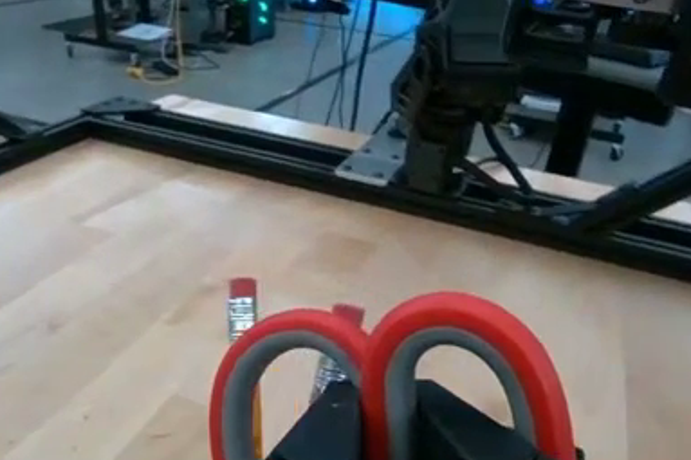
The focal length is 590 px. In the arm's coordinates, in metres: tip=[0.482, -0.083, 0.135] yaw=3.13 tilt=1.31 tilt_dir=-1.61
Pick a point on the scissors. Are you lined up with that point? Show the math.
Scissors: at (397, 358)
Spot straight below the gripper: (381, 400)
Offset right in the image ≈ 0.000 m
Offset up in the image ≈ -0.005 m (measured parallel to the ground, though from here the point appears above the landing spot)
Image right, in the arm's axes = (cos(yaw), sin(yaw)) = (cos(3.13), sin(3.13)) = (-1.000, 0.012)
Image up, in the arm's axes = (-sin(yaw), cos(yaw)) = (-0.012, -1.000)
Move = offset right × image right + offset up × image up = 0.000 × (-1.000, 0.012) + (-0.005) × (-0.012, -1.000) = (0.000, 0.005) m
New position = tip + move = (0.482, -0.083) + (0.000, 0.005) = (0.482, -0.078) m
Distance to move = √(0.000² + 0.005²) = 0.005 m
Lined up (within 0.02 m)? 0.005 < 0.02, so yes
